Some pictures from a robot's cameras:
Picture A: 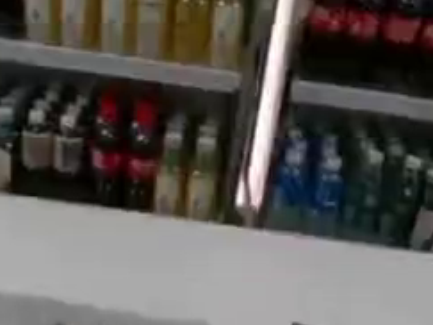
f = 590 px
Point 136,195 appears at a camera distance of 128 centimeters.
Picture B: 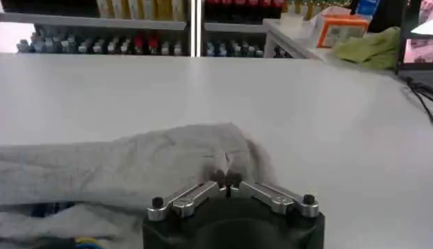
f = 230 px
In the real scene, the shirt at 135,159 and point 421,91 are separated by 61 centimeters, point to point.
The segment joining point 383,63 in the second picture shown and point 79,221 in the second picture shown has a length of 75 centimeters.
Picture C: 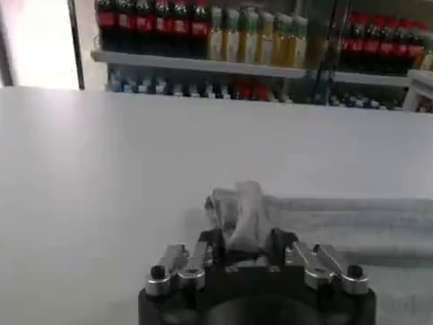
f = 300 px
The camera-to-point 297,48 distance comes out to 126 centimeters.
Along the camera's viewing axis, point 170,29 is 119 centimeters out.
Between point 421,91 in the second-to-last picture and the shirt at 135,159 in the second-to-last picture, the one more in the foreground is the shirt at 135,159 in the second-to-last picture.
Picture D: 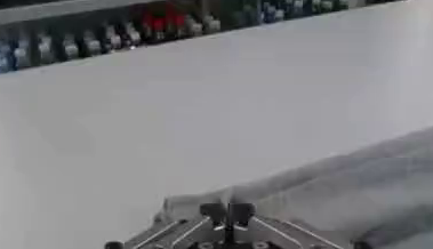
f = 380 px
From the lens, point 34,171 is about 28 centimeters away.
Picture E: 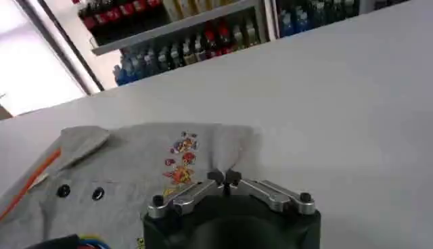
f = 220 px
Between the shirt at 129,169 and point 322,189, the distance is 22 centimeters.
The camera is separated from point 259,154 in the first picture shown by 112 centimeters.
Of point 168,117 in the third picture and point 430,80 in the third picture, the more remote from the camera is point 430,80 in the third picture.
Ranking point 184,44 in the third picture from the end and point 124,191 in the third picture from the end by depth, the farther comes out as point 184,44 in the third picture from the end.
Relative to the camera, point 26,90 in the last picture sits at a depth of 213 centimeters.
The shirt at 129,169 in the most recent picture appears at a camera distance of 28 centimeters.
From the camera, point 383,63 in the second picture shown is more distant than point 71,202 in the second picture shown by 40 centimeters.
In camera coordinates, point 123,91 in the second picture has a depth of 40 centimeters.
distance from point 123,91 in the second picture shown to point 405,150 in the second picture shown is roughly 45 centimeters
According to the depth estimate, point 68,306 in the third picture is 17 centimeters from the camera.
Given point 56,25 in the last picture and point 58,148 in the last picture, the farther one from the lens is point 56,25 in the last picture.
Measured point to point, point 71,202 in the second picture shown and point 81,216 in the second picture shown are 3 centimeters apart.
